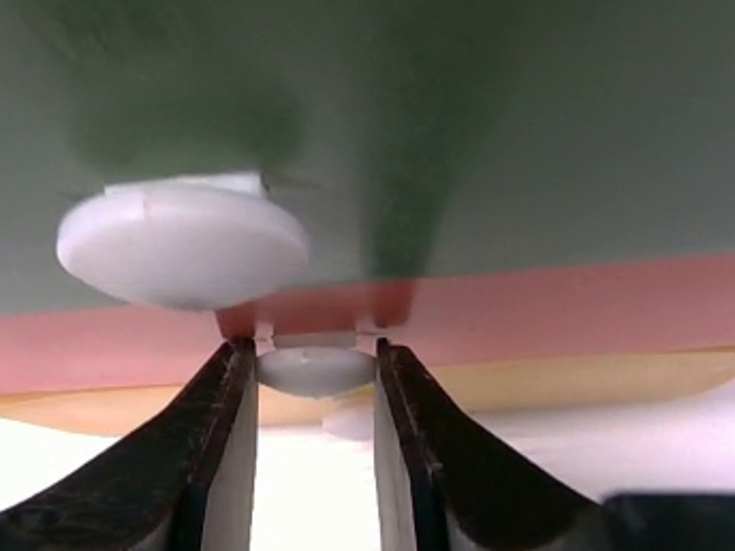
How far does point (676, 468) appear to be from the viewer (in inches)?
9.45

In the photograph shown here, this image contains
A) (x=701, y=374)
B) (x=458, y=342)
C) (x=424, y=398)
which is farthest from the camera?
(x=701, y=374)

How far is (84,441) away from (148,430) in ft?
0.555

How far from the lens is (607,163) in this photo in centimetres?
7.6

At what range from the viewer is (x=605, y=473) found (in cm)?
24.1

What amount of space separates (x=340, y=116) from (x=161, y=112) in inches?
0.54

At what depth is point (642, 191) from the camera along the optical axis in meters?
0.082

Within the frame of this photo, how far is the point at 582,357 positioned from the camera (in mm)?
171

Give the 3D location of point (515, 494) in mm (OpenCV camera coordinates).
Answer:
(14, 21, 82)

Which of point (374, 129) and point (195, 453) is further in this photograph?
point (195, 453)

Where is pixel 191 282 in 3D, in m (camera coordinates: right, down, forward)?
(-0.015, 0.001, 0.072)

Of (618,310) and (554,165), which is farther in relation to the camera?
(618,310)

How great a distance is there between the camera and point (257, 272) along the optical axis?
7.3cm

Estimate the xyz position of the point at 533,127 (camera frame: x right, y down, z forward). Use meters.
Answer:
(0.013, -0.012, 0.069)

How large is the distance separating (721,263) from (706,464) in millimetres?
149

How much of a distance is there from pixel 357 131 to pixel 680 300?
78mm

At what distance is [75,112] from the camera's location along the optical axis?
0.202 feet

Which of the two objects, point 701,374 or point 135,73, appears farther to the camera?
point 701,374

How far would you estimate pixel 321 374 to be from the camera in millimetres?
139

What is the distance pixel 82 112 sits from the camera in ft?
0.202

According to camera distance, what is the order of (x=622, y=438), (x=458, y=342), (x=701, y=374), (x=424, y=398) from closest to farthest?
1. (x=424, y=398)
2. (x=458, y=342)
3. (x=701, y=374)
4. (x=622, y=438)

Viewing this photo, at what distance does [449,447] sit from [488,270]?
2.3 cm

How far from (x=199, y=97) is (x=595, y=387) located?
0.172m
